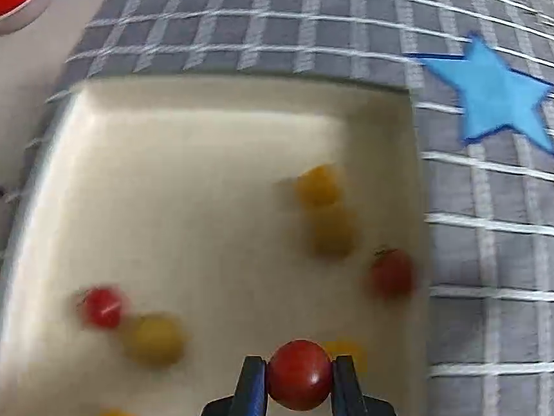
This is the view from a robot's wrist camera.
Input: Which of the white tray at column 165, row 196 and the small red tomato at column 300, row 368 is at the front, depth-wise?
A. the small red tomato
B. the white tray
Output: A. the small red tomato
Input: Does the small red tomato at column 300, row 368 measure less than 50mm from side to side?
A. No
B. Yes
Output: B. Yes
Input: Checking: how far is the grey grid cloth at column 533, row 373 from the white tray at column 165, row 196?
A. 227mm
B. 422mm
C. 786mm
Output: A. 227mm
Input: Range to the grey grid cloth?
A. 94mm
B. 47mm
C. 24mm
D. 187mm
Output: D. 187mm
